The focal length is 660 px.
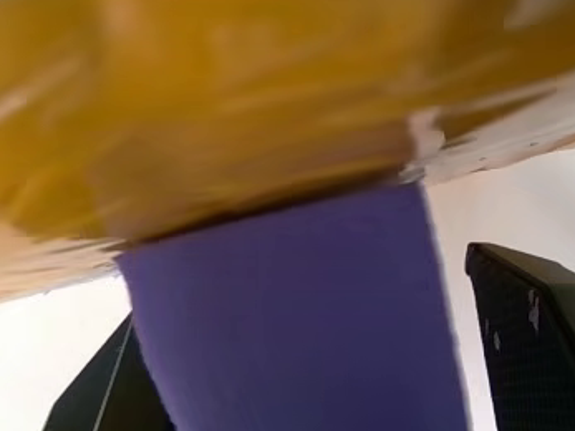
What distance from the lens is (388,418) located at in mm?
64

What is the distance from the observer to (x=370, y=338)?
6.3 centimetres

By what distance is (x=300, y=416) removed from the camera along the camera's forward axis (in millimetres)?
64

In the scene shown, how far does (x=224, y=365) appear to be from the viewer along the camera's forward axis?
0.062 metres

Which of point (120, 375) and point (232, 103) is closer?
point (232, 103)

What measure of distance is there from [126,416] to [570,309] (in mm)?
50

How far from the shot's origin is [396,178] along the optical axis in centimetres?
6.4

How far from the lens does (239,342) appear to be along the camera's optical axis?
0.062 metres

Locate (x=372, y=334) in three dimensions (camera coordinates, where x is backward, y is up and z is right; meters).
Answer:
(-0.063, -0.011, 0.008)

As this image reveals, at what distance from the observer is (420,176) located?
0.236 feet

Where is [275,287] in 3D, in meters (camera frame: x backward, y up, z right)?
(-0.061, -0.007, -0.001)

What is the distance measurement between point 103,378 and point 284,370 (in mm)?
23

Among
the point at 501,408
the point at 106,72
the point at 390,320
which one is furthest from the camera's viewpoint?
the point at 501,408

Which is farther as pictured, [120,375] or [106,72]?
[120,375]

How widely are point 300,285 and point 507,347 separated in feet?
0.122

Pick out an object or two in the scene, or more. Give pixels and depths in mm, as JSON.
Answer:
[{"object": "purple strap", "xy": [309, 392], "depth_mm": 63}]

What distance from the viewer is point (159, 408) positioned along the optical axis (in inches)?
2.68
